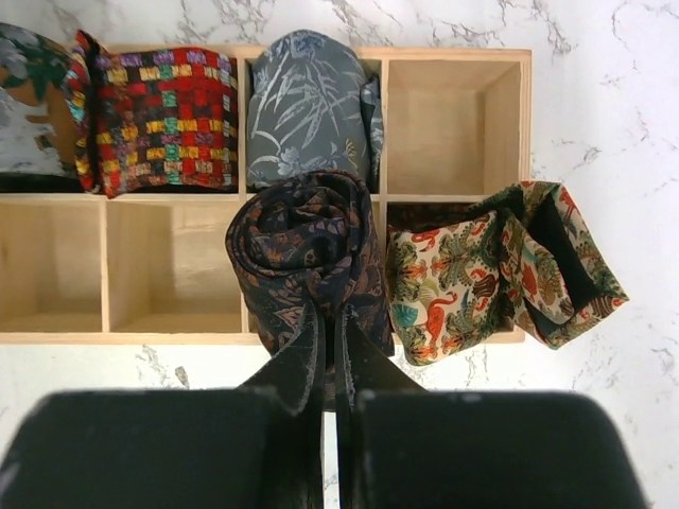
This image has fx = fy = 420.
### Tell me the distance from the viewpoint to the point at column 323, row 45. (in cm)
19.9

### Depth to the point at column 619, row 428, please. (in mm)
293

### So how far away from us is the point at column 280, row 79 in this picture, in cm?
19.5

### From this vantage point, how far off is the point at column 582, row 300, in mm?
170

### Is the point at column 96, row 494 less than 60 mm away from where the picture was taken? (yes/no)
Yes

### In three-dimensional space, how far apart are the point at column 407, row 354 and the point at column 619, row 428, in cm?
20.0

